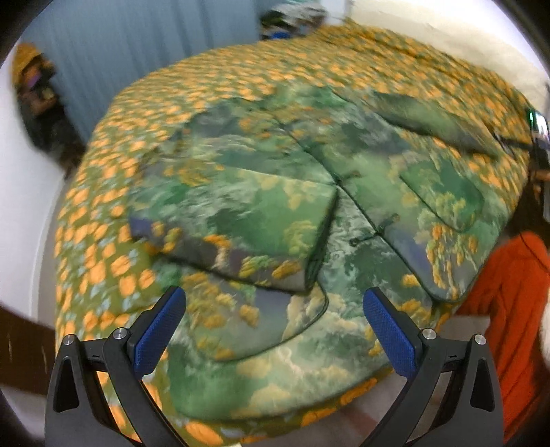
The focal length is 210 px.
[INFO] the jacket near (344, 213) range from camera (inches): 10
[INFO] camera proximity the spot at (128, 104) vs the orange-flowered quilt near (103, 240): orange-flowered quilt near (103, 240)
[INFO] the spot at (205, 169) vs the spot at (253, 129) nearer camera: spot at (205, 169)
[INFO] lens-to-spot at (162, 198) distance (inches): 10
